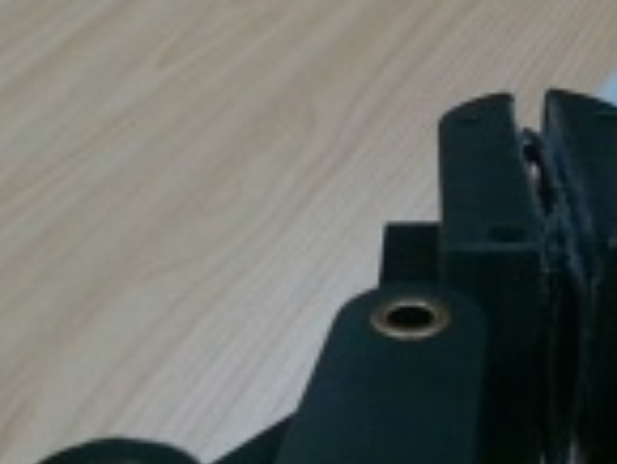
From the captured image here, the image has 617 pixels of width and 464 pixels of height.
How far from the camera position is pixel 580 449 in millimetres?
86

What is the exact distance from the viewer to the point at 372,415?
0.065 meters

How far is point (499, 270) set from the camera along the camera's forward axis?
3.19 inches

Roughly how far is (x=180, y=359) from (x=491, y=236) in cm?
17.2

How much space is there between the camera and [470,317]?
7.5 cm

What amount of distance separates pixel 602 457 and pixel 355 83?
234mm

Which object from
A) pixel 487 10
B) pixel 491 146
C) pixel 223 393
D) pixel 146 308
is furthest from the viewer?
pixel 487 10

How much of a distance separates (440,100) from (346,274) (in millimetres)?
74

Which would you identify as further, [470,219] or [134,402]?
[134,402]

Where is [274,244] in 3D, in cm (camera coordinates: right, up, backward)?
(-0.8, -0.3, -26.6)

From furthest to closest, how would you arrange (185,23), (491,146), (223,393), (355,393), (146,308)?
(185,23) → (146,308) → (223,393) → (491,146) → (355,393)

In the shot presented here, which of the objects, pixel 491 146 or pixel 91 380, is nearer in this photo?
pixel 491 146

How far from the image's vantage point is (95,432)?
23.7 centimetres

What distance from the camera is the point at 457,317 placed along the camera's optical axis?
0.075 meters

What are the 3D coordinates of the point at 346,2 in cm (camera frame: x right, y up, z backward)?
(1.5, 8.4, -33.7)

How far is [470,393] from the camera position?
0.066 m

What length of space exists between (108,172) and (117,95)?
3.7 centimetres

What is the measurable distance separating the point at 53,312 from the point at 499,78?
0.497ft

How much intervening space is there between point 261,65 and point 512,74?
8.6cm

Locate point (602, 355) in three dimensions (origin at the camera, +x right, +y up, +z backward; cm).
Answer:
(2.6, -1.1, -8.0)

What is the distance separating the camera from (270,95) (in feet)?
1.013

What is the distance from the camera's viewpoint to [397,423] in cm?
6.4

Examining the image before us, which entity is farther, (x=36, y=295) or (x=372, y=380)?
(x=36, y=295)
